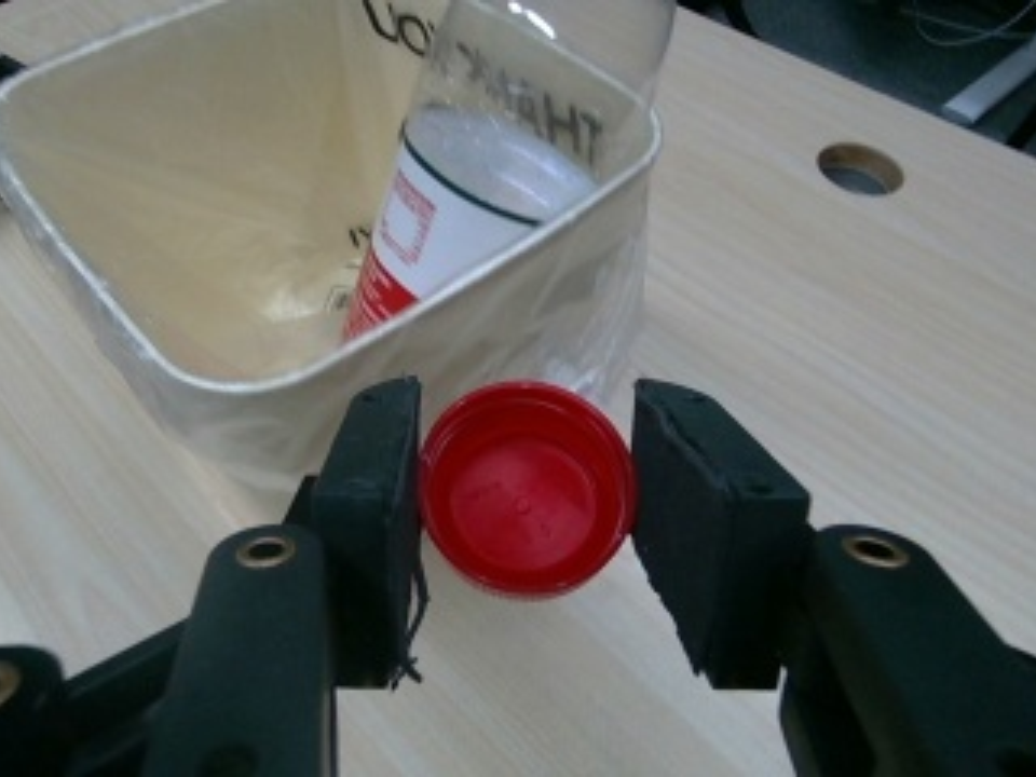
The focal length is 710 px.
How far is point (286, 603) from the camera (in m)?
0.061
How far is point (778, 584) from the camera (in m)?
0.075
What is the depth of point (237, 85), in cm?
26.3
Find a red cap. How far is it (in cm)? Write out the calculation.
Pixel: (526, 493)
Edge pixels: (527, 383), (527, 594)
Apparent span = 594 - 383 = 211 px
Real span ~ 2.8 cm
Depth = focal length * real span / apparent span = 710 * 2.8 / 211 = 9.4 cm
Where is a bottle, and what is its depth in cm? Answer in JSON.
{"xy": [529, 101], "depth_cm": 18.0}
